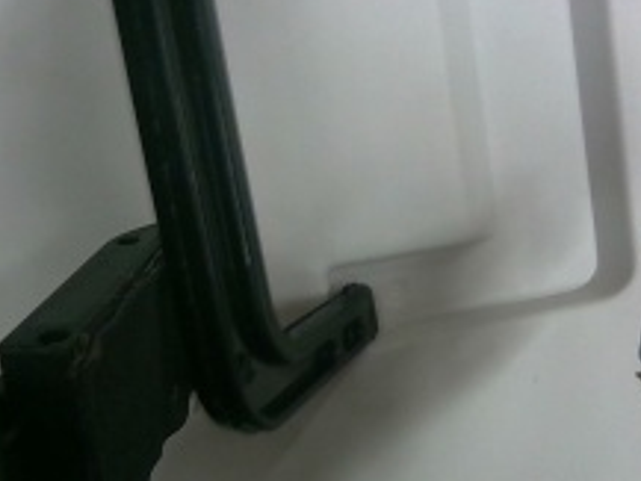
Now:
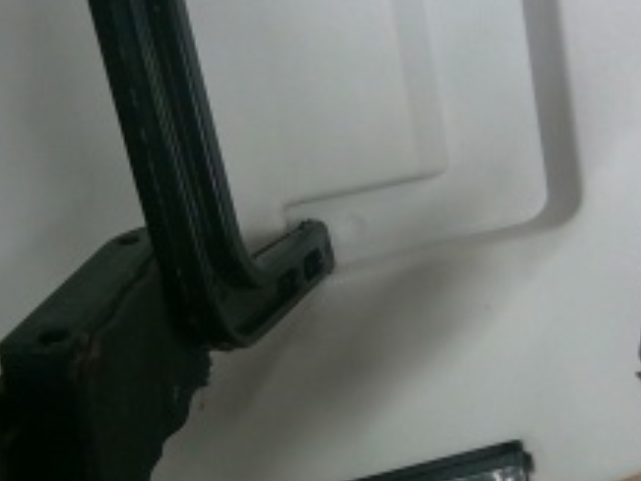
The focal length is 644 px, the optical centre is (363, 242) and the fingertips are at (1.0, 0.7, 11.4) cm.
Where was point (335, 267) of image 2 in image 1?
[379, 332]
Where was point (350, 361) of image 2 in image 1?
[387, 430]
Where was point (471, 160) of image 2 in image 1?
[521, 226]
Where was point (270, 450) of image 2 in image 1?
out of view
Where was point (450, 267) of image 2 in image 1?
[497, 334]
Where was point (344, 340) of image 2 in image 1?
[379, 406]
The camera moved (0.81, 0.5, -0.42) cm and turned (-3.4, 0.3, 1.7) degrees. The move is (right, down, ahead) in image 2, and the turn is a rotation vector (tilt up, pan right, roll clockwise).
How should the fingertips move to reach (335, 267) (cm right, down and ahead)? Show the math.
Same point in image 1: (379, 332)
Lens distortion: small
With the camera's turn undone = (379, 332) rotated by (3.4, -0.3, -1.7) degrees = (378, 293)
Shift in x = 378 - 335 = 43 px
Pixels from centre = 378 - 363 = 15 px
Depth = (focal length × move right - pixels from centre × move ahead) / shift = (644 × 0.81 - 15 × (-0.42)) / 43 = (521.64 - (-6.3)) / 43 = 527.94 / 43 = 12.3 cm
Right of the camera = (x - centre x) × depth / focal length = (335 - 363) × 12.3 / 644 = -0.5 cm
Down from the camera = (y - centre y) × depth / focal length = (267 - 242) × 12.3 / 644 = 0.5 cm
Offset = (right, down, depth) - fingertips = (-0.5, 0.5, 12.3) - (1.0, 0.7, 11.4) = (-1.5, -0.2, 0.9) cm
Between the fingers? maybe
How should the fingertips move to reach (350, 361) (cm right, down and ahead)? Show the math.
Same point in image 1: (387, 430)
Lens distortion: small
With the camera's turn undone = (387, 430) rotated by (3.4, -0.3, -1.7) degrees = (388, 388)
Shift in x = 388 - 350 = 38 px
Pixels from centre = 388 - 363 = 25 px
Depth = (focal length × move right - pixels from centre × move ahead) / shift = (644 × 0.81 - 25 × (-0.42)) / 38 = (521.64 - (-10.5)) / 38 = 532.14 / 38 = 14.0 cm
Right of the camera = (x - centre x) × depth / focal length = (350 - 363) × 14.0 / 644 = -0.3 cm
Down from the camera = (y - centre y) × depth / focal length = (361 - 242) × 14.0 / 644 = 2.6 cm
Offset = (right, down, depth) - fingertips = (-0.3, 2.6, 14.0) - (1.0, 0.7, 11.4) = (-1.3, 1.9, 2.6) cm
Between the fingers? no
